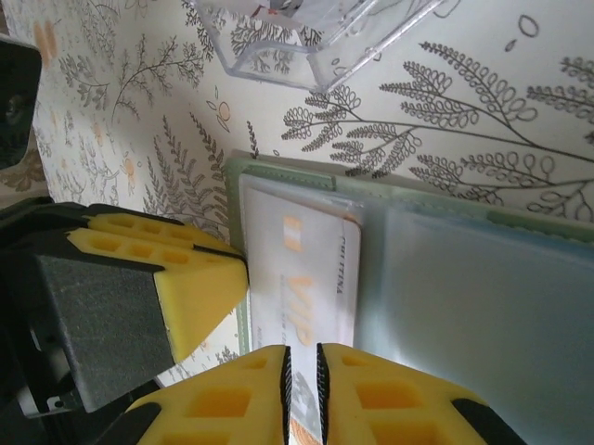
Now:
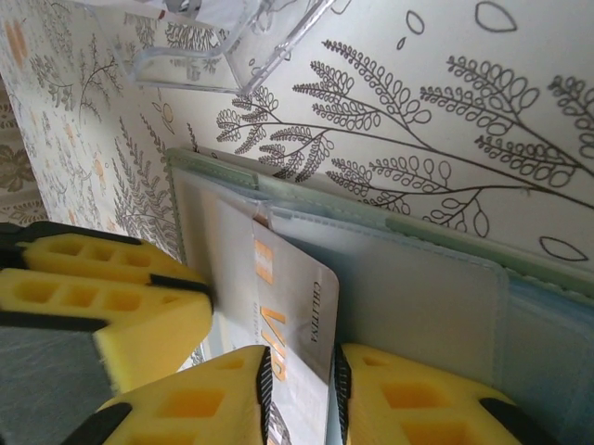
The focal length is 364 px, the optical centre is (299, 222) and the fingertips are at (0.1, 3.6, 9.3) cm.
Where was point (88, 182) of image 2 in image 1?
[113, 181]
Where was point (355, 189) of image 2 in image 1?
[442, 184]
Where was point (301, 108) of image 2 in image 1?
[387, 106]
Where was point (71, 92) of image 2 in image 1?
[105, 91]
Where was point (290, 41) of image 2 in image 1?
[383, 42]
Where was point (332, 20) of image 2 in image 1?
[434, 24]
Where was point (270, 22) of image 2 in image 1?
[364, 25]
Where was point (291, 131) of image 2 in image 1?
[373, 128]
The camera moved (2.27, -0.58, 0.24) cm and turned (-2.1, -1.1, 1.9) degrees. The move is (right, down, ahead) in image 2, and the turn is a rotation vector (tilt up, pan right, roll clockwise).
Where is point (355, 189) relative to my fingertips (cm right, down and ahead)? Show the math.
In image 1: (442, 184)
Lens distortion: small
With the camera's turn undone = (442, 184) rotated by (2.1, 1.1, -1.9) degrees = (449, 165)
Shift in x = 449 - 355 = 94 px
Pixels from centre = 449 - 299 = 150 px
Depth = (focal length * move right - pixels from centre * move ahead) / shift = (364 * 2.27 - 150 * 0.24) / 94 = (826.28 - 36) / 94 = 790.28 / 94 = 8.4 cm
Right of the camera = (x - centre x) * depth / focal length = (355 - 299) * 8.4 / 364 = 1.3 cm
Down from the camera = (y - centre y) * depth / focal length = (189 - 222) * 8.4 / 364 = -0.8 cm
From the fingertips = (right, down, depth) - fingertips = (1.3, -0.8, 8.4) - (0.1, 3.6, 9.3) = (1.2, -4.4, -0.9) cm
Would closing now pinch that exact spot? no
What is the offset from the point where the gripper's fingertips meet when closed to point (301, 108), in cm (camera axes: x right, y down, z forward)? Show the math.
In image 1: (387, 106)
Lens distortion: small
With the camera's turn undone = (387, 106) rotated by (2.1, 1.1, -1.9) degrees = (391, 87)
Shift in x = 391 - 301 = 90 px
Pixels from centre = 391 - 299 = 92 px
Depth = (focal length * move right - pixels from centre * move ahead) / shift = (364 * 2.27 - 92 * 0.24) / 90 = (826.28 - 22.08) / 90 = 804.2 / 90 = 8.9 cm
Right of the camera = (x - centre x) * depth / focal length = (301 - 299) * 8.9 / 364 = 0.0 cm
Down from the camera = (y - centre y) * depth / focal length = (108 - 222) * 8.9 / 364 = -2.8 cm
From the fingertips = (right, down, depth) - fingertips = (0.0, -2.8, 8.9) - (0.1, 3.6, 9.3) = (-0.1, -6.4, -0.4) cm
Would closing now pinch that exact spot? no
